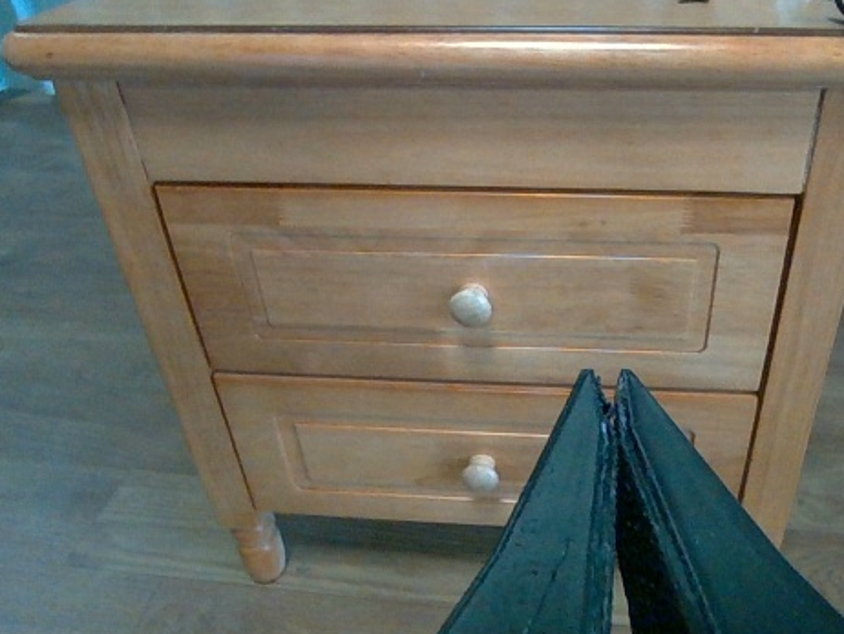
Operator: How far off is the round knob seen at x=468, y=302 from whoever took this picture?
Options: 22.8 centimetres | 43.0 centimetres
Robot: 43.0 centimetres
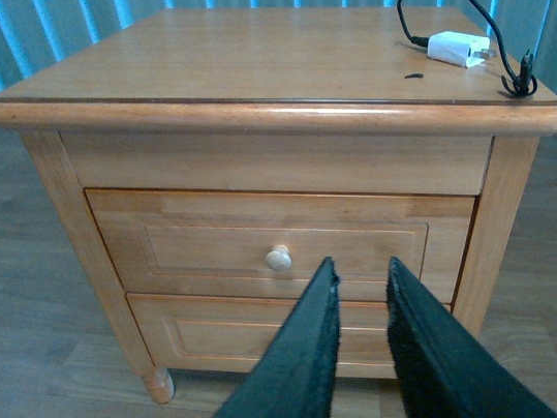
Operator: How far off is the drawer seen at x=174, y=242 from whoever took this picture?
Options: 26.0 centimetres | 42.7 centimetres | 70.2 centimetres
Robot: 42.7 centimetres
